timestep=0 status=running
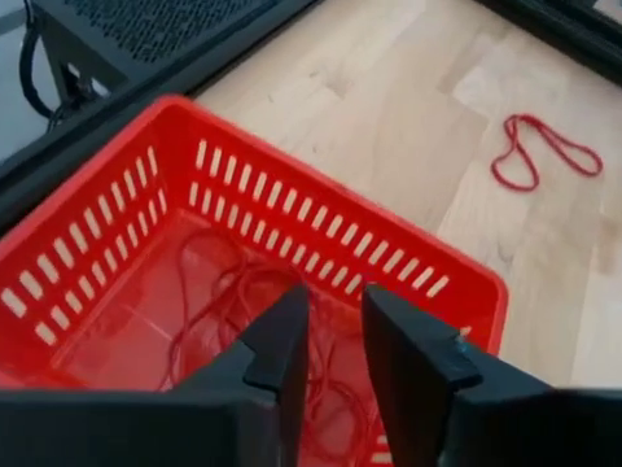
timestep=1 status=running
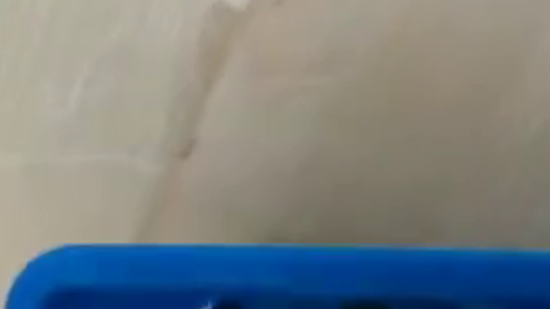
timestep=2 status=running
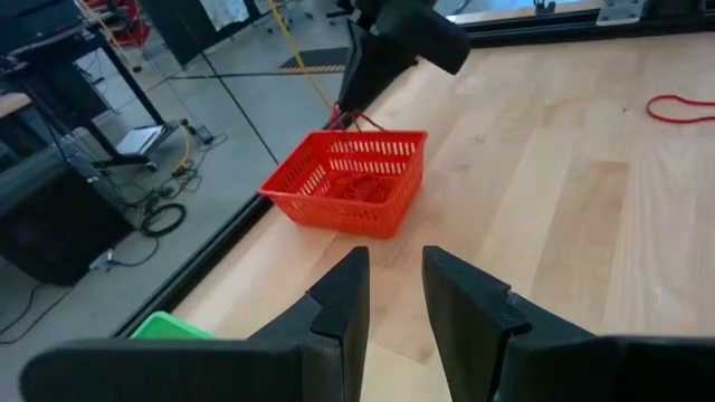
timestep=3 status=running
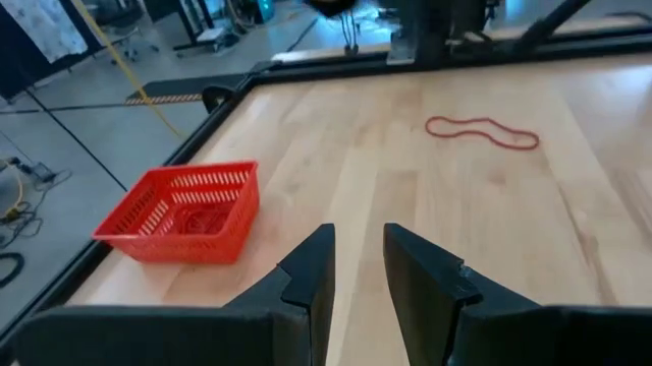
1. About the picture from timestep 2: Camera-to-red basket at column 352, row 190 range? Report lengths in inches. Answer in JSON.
{"estimate_in": 16.5}
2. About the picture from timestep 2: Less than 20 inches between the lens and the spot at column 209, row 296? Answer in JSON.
{"estimate": true}
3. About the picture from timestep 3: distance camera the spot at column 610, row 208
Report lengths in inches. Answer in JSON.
{"estimate_in": 11.8}
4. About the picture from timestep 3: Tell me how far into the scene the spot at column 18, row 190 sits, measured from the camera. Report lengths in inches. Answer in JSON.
{"estimate_in": 91.2}
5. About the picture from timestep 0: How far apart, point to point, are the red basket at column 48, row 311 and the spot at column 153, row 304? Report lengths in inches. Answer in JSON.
{"estimate_in": 1.6}
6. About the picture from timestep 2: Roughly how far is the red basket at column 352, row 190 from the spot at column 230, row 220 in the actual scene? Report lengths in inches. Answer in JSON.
{"estimate_in": 5.7}
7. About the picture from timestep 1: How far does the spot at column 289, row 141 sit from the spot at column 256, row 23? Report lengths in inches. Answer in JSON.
{"estimate_in": 0.9}
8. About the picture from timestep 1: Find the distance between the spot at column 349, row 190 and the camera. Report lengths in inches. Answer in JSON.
{"estimate_in": 4.9}
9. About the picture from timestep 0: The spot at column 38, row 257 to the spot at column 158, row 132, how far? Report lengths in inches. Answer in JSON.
{"estimate_in": 2.4}
